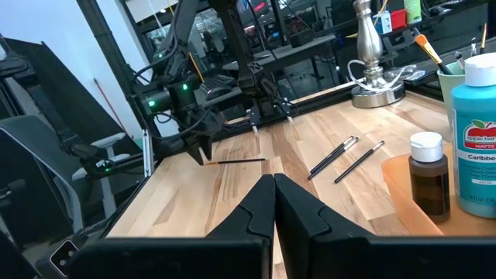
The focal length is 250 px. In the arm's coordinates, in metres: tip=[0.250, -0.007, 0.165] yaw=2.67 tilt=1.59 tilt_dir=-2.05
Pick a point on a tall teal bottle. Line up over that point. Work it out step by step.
Tall teal bottle: pixel (474, 94)
Where the gripper would land: below the picture
Gap right in the picture ~ 0.180 m
Gap up in the picture ~ 0.123 m
Picture right, in the arm's axes = (cos(yaw), sin(yaw)) = (cos(2.67), sin(2.67)) = (-0.891, 0.454)
Picture up, in the arm's axes = (-sin(yaw), cos(yaw)) = (-0.454, -0.891)
Move = gap right * picture right + gap up * picture up = 0.180 * (-0.891, 0.454) + 0.123 * (-0.454, -0.891) = (-0.216, -0.028) m
Goal = tip + move = (0.250, -0.007) + (-0.216, -0.028) = (0.034, -0.035) m
Distance to move = sqrt((-0.216)**2 + (-0.028)**2) = 0.218 m
Lined up before the move (within 0.02 m)? 0.218 >= 0.02, so no
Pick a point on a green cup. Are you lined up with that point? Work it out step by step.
Green cup: pixel (450, 81)
Where the gripper would land: below the picture
Gap right in the picture ~ 0.264 m
Gap up in the picture ~ 0.273 m
Picture right, in the arm's axes = (cos(yaw), sin(yaw)) = (cos(2.67), sin(2.67)) = (-0.891, 0.454)
Picture up, in the arm's axes = (-sin(yaw), cos(yaw)) = (-0.454, -0.891)
Move = gap right * picture right + gap up * picture up = 0.264 * (-0.891, 0.454) + 0.273 * (-0.454, -0.891) = (-0.359, -0.123) m
Goal = tip + move = (0.250, -0.007) + (-0.359, -0.123) = (-0.109, -0.130) m
Distance to move = sqrt((-0.359)**2 + (-0.123)**2) = 0.379 m
Lined up (within 0.02 m)? 0.379 >= 0.02, so no
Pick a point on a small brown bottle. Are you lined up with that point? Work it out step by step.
Small brown bottle: pixel (428, 160)
Where the gripper would land: below the picture
Gap right in the picture ~ 0.138 m
Gap up in the picture ~ 0.130 m
Picture right, in the arm's axes = (cos(yaw), sin(yaw)) = (cos(2.67), sin(2.67)) = (-0.891, 0.454)
Picture up, in the arm's axes = (-sin(yaw), cos(yaw)) = (-0.454, -0.891)
Move = gap right * picture right + gap up * picture up = 0.138 * (-0.891, 0.454) + 0.130 * (-0.454, -0.891) = (-0.182, -0.053) m
Goal = tip + move = (0.250, -0.007) + (-0.182, -0.053) = (0.068, -0.060) m
Distance to move = sqrt((-0.182)**2 + (-0.053)**2) = 0.190 m
Lined up (within 0.02 m)? 0.190 >= 0.02, so no
